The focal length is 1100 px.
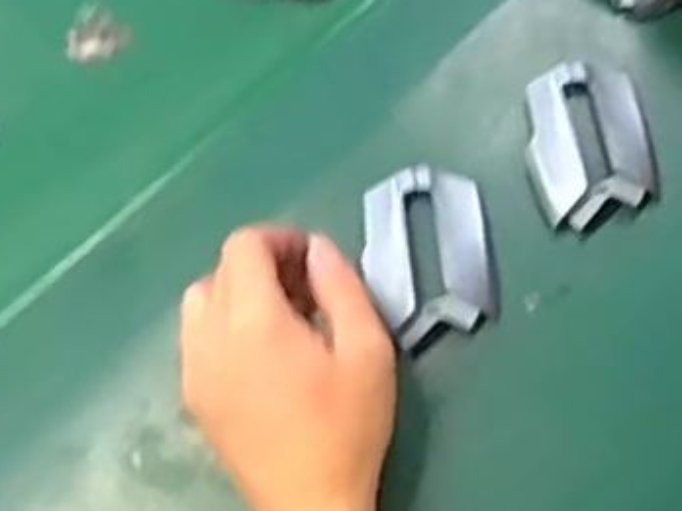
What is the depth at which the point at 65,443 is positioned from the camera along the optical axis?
508mm

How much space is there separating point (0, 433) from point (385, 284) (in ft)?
0.545

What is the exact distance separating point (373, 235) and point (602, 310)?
10.9cm

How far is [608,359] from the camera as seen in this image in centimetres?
49.0

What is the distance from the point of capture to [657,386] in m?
0.485

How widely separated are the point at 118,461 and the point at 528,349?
17.8cm

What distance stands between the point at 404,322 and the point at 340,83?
0.347 meters

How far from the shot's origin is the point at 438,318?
1.618ft

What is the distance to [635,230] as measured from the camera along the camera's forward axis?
1.636 ft

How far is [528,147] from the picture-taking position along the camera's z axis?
1.664 ft

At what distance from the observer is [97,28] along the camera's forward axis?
59.6cm

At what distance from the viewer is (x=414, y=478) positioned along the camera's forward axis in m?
0.482

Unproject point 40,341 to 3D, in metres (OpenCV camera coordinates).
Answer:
(-0.121, 0.034, 0.511)

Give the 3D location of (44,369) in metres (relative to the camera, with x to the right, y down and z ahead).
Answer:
(-0.119, 0.046, 0.511)

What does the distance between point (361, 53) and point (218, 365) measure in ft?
1.316

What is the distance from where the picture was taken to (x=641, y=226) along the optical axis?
49.8 centimetres

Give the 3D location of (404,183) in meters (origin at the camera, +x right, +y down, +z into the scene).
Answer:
(0.031, -0.034, 0.515)

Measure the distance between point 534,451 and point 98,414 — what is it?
0.185 metres
